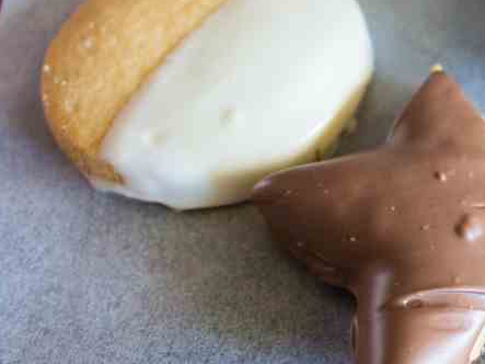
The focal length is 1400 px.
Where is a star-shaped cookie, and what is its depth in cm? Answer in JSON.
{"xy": [461, 253], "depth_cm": 21.3}
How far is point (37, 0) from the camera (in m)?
0.274
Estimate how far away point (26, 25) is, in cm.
27.0
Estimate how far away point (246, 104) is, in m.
0.239
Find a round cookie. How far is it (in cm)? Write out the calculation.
Location: (205, 72)
Edge pixels: (47, 122), (366, 26)
Size in the image = √((366 - 47)² + (122 - 26)²) = 333 px
Real size ≈ 5.8 cm
Distance = focal length × real size / size in the image = 1400 × 5.8 / 333 = 24.4 cm
